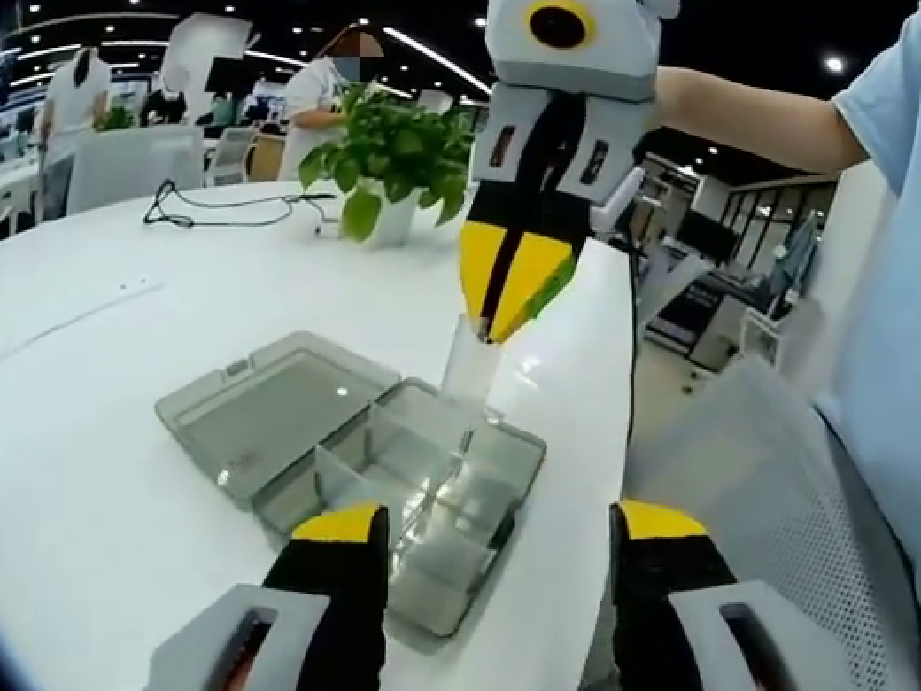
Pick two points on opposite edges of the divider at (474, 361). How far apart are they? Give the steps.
Actual size ≈ 2.1 cm
Opposite edges: (448, 354), (496, 368)
Size in pixels = √((496 − 448)² + (368 − 354)²) = 50 px
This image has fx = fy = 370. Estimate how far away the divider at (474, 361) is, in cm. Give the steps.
Distance from the camera = focal length × actual size / size in pixels = 370 × 2.1 / 50 = 15.5 cm
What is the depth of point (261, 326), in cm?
33.8
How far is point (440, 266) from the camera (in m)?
0.668
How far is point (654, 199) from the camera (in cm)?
502.3
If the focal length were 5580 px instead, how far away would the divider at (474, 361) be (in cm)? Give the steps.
Distance from the camera = focal length × actual size / size in pixels = 5580 × 2.1 / 50 = 234.4 cm
